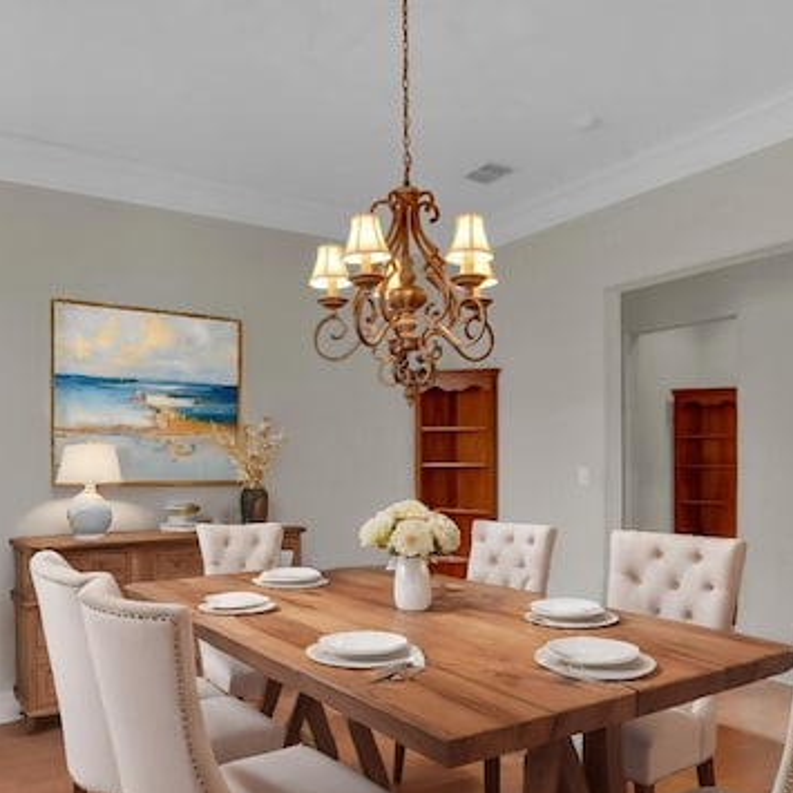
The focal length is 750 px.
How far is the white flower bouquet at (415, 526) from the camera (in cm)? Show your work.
Edge pixels: (359, 529), (461, 536)
True size ≈ 30.2 cm
Size in pixels = √((461 - 359)² + (536 - 529)²) = 102 px
Depth = focal length × true size / size in pixels = 750 × 30.2 / 102 = 222.1 cm
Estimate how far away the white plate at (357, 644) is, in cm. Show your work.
Edge pixels: (317, 644), (409, 644)
True size ≈ 21.6 cm
Size in pixels = 409 - 317 = 92 px
Depth = focal length × true size / size in pixels = 750 × 21.6 / 92 = 176.1 cm
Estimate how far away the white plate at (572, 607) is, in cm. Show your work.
Edge pixels: (530, 606), (605, 611)
True size ≈ 21.5 cm
Size in pixels = √((605 - 530)² + (611 - 606)²) = 75 px
Depth = focal length × true size / size in pixels = 750 × 21.5 / 75 = 215.0 cm
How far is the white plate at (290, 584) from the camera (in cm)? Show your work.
Edge pixels: (252, 580), (326, 584)
True size ≈ 26.7 cm
Size in pixels = √((326 - 252)² + (584 - 580)²) = 74 px
Depth = focal length × true size / size in pixels = 750 × 26.7 / 74 = 270.6 cm
